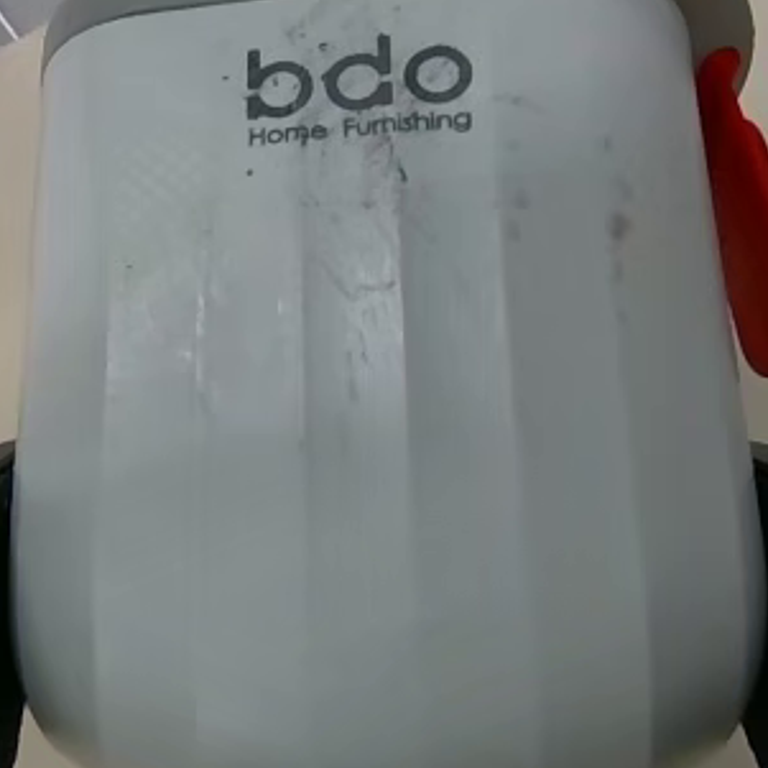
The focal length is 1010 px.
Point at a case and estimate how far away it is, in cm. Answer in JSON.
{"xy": [381, 389], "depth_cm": 7.4}
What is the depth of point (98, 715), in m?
0.075
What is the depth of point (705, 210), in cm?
8.5
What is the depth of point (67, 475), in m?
0.079
